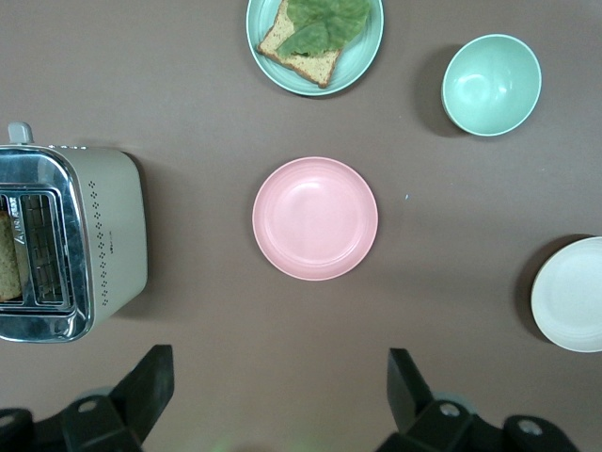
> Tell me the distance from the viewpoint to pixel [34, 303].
46.3 centimeters
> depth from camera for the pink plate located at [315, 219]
60.0 centimeters
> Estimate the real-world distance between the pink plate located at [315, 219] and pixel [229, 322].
23.7 centimeters
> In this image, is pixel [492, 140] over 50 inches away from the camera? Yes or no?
no
